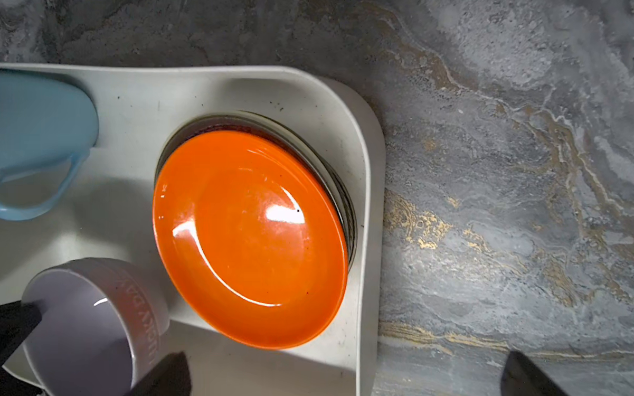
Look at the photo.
(1) From the camera's point of view, how much farther is pixel [168, 100] than pixel [160, 364]? No need to be exact. Spell it out.
Solution: Twenty-one centimetres.
(2) How far from the camera would you say pixel [225, 238] is? No need to be exact. Spell it out.
Solution: Twenty-seven centimetres.
(3) Estimate the true distance between pixel [168, 100] and pixel [374, 278]. No need to be exact. Spell it out.
Solution: Twenty-one centimetres.
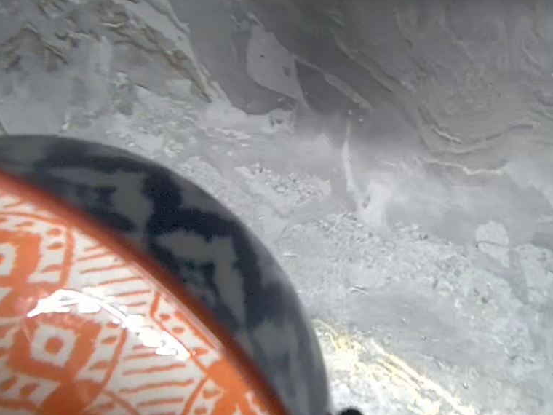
(4) How far from the camera would you say pixel [365, 397] is? No need to be exact. Spell it out.
Solution: Twenty-two centimetres.
(5) Estimate the true distance between pixel [365, 55] and pixel [337, 301]. No need to be exact. Spell it out.
Solution: Ten centimetres.
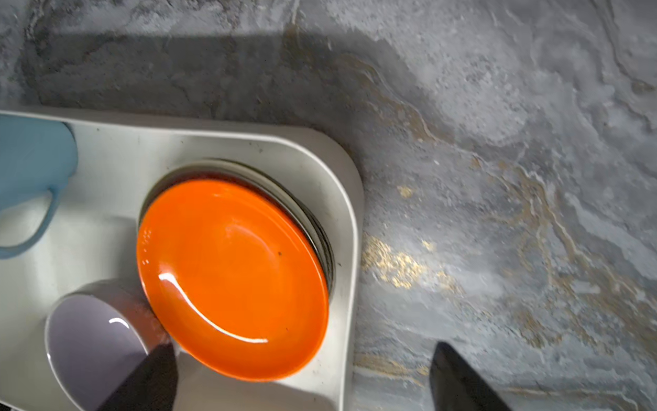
(6) How far from the camera would you say pixel [400, 69] is? No need to be exact. Spell it out.
Solution: Twenty-two centimetres.
(7) Estimate the true distance between pixel [398, 18] and pixel [140, 6]. No need to be exact. Spell it out.
Solution: Twenty centimetres.
